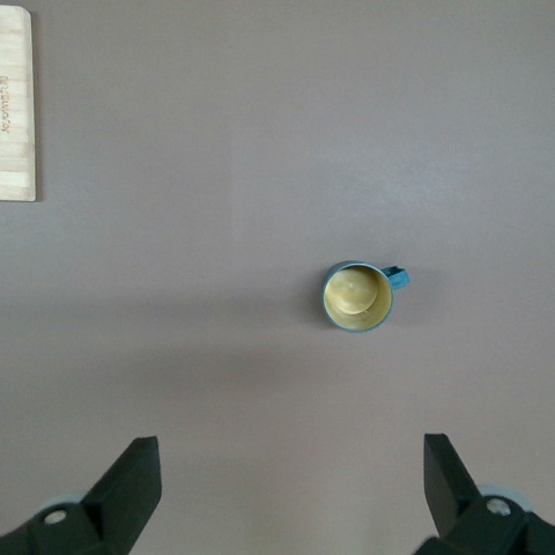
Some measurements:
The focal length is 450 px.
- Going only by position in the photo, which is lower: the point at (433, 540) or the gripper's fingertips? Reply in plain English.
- In the photo, the point at (433, 540) appears lower than the gripper's fingertips.
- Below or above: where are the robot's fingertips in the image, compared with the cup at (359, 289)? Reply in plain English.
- In the image, the robot's fingertips are below the cup at (359, 289).
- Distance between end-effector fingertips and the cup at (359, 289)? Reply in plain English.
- The Euclidean distance from the gripper fingertips to the cup at (359, 289) is 43.9 cm.
